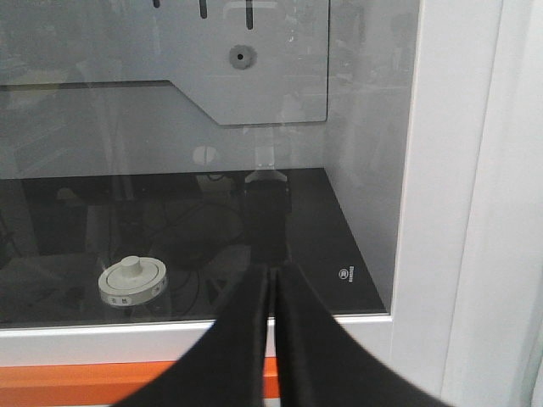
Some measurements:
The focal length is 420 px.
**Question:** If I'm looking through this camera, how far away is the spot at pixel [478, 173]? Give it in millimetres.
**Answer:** Around 330 mm.

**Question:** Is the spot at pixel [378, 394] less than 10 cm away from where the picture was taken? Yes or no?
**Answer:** yes

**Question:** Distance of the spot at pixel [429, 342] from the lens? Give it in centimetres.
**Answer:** Looks like 38.5 cm.

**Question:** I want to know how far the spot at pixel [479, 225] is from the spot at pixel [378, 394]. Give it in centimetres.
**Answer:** Looks like 32.4 cm.

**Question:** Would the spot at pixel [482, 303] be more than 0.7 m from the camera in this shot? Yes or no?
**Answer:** no

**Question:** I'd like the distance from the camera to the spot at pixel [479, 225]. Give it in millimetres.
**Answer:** 345 mm.

